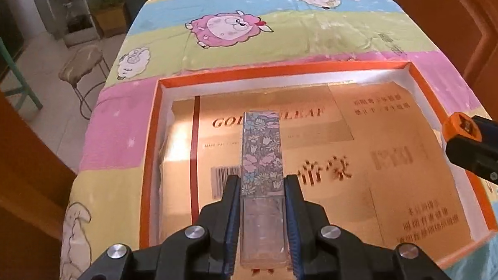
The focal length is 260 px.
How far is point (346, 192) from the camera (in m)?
0.20
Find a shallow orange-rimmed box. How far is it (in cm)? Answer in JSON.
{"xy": [195, 87], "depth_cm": 26.6}
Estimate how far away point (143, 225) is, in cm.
16.2
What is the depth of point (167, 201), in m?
0.20
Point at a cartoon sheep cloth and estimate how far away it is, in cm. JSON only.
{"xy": [223, 28], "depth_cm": 37.5}
